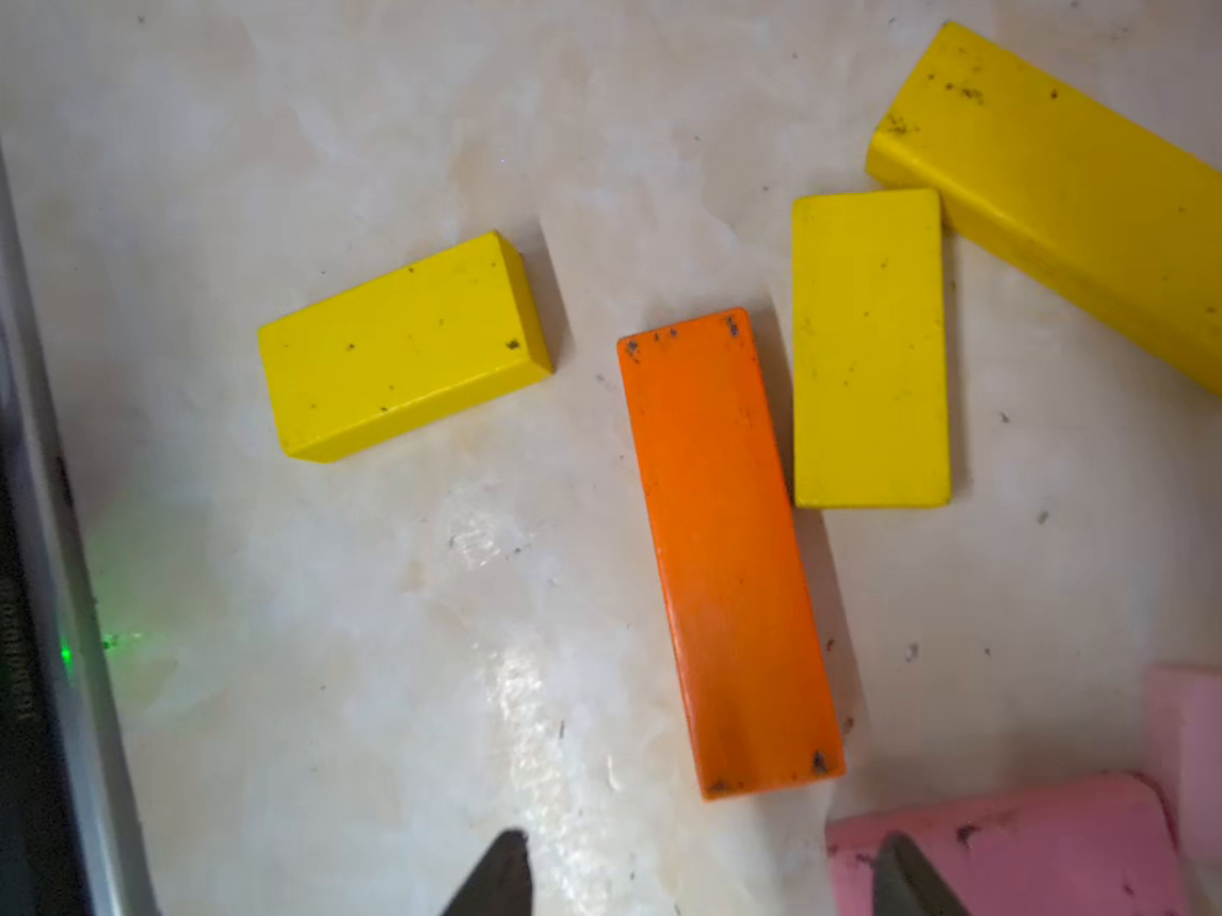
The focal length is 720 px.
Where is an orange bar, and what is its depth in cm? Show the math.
Location: (751, 664)
Edges: (659, 567), (795, 541)
Apparent size = sqrt((795 - 659)**2 + (567 - 541)**2) = 138 px
Physical size ~ 2.9 cm
Depth = focal length * physical size / apparent size = 720 * 2.9 / 138 = 15.1 cm
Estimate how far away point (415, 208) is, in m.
0.18
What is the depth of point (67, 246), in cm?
19.8
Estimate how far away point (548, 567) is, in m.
0.17
